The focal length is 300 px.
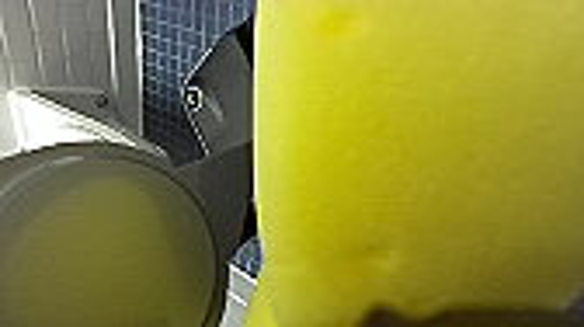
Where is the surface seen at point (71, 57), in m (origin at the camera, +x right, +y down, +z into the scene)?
(-0.666, -0.341, 0.945)

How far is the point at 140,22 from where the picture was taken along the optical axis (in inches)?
42.48

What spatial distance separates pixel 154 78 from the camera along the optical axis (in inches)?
45.01

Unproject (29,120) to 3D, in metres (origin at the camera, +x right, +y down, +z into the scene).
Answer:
(-0.736, -0.134, 0.872)

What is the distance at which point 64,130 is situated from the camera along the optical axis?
0.80m

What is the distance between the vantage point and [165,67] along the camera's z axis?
1096 millimetres

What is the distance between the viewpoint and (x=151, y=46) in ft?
3.59

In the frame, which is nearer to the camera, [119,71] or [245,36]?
[245,36]

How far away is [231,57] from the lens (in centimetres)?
60.4

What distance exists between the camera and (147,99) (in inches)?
47.37

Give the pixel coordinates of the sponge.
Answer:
[418,158]

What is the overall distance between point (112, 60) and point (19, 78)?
276 millimetres

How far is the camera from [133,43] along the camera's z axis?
108.8 centimetres

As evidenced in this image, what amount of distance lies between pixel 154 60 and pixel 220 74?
624mm

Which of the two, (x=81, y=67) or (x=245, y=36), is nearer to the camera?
(x=245, y=36)

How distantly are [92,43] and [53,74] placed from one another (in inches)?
6.06

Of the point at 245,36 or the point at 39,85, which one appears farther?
the point at 39,85

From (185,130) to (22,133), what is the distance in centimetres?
48.5
